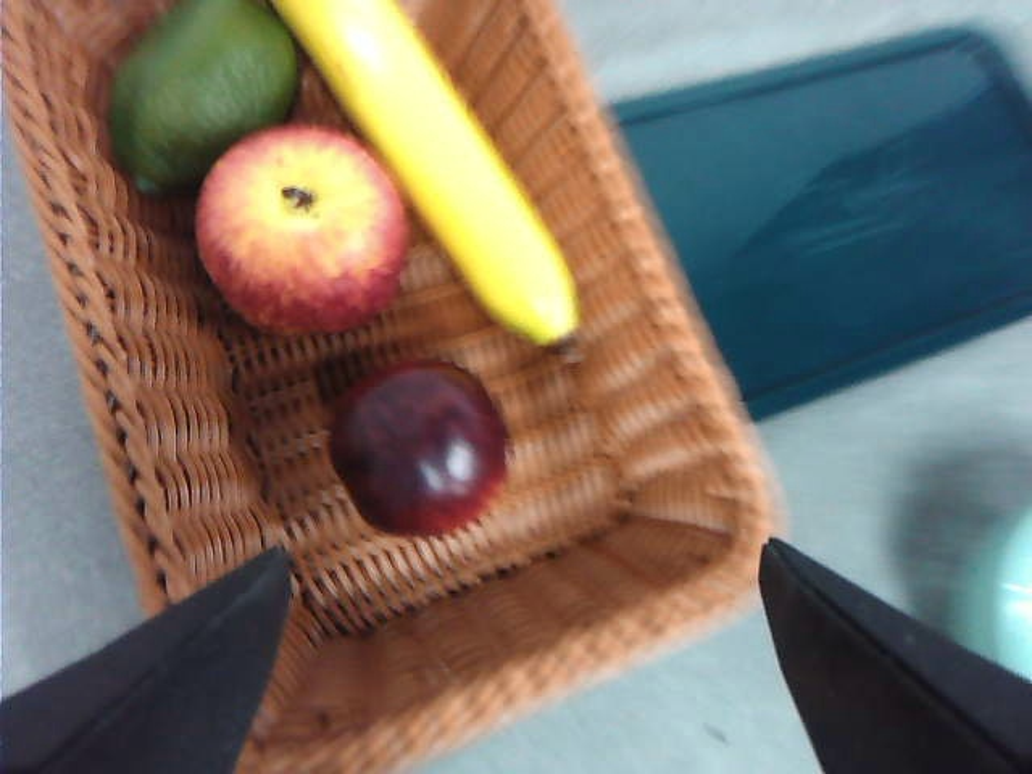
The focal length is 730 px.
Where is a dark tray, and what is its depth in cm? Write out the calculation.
Pixel: (844, 197)
Opposite edges: (805, 64), (918, 353)
Apparent span = √((918 - 805)² + (353 - 64)²) = 310 px
Real span ≈ 16.2 cm
Distance = focal length · real span / apparent span = 730 · 16.2 / 310 = 38.1 cm
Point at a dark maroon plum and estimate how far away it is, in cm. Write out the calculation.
Pixel: (416, 434)
Opposite edges: (382, 371), (460, 526)
Apparent span = √((460 - 382)² + (526 - 371)²) = 174 px
Real span ≈ 5.7 cm
Distance = focal length · real span / apparent span = 730 · 5.7 / 174 = 23.9 cm
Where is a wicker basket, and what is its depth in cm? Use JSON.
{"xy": [624, 531], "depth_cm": 28.4}
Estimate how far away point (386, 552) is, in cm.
27.4
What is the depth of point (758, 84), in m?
0.38
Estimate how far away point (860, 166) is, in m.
0.37
